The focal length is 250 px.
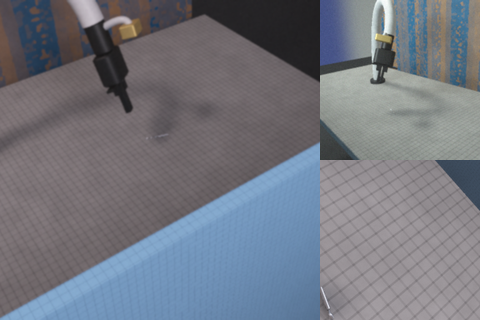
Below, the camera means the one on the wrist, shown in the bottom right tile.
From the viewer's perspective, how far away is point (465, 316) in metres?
0.281

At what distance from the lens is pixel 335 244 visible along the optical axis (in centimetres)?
28.7

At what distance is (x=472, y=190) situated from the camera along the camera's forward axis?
71.6 cm

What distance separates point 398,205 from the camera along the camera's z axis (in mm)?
323

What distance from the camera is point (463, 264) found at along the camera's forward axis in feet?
1.011

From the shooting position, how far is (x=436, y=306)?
279 millimetres

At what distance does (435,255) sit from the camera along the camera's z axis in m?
0.305

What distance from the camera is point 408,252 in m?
0.300
